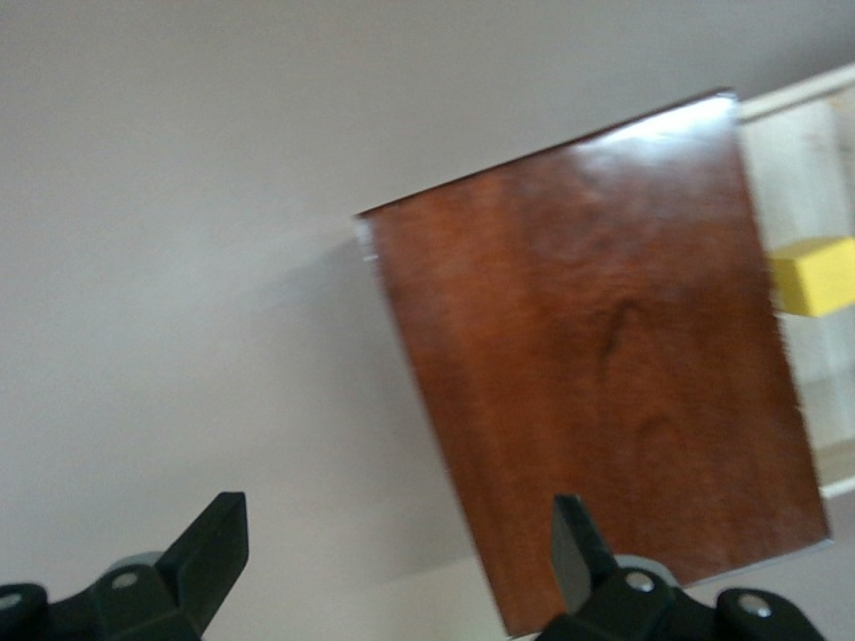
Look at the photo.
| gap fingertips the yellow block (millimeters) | 399 |
